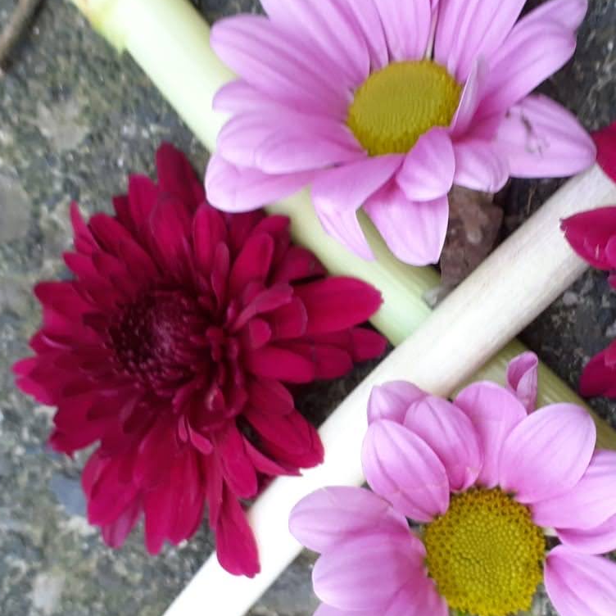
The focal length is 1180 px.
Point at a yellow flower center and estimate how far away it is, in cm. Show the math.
Pixel: (485, 554)
Edges: (464, 491), (506, 615)
Size in pixels = √((506 - 464)² + (615 - 491)²) = 131 px
Actual size ≈ 1.6 cm
Distance from the camera = focal length · actual size / size in pixels = 1180 · 1.6 / 131 = 14.4 cm
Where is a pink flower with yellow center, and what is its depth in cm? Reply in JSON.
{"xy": [473, 530], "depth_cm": 14.7}
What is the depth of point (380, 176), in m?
0.134
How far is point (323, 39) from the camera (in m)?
0.147
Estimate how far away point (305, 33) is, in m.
0.147
